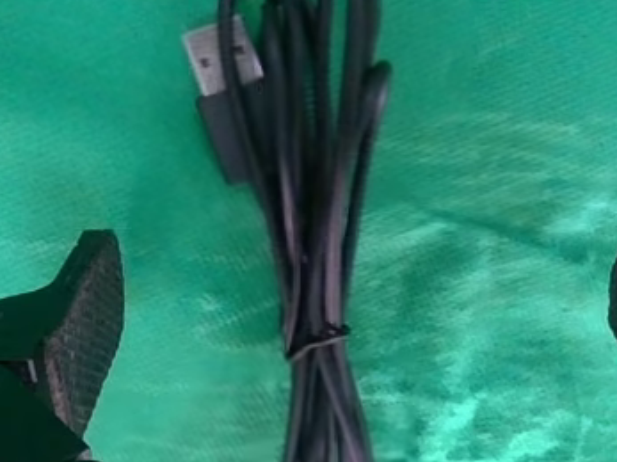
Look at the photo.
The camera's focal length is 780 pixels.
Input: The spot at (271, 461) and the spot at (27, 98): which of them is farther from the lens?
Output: The spot at (271, 461) is more distant.
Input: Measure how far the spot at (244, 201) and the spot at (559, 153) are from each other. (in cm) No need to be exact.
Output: The distance is about 7 cm.
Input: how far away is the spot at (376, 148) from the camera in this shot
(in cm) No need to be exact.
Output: I'd say 16 cm.
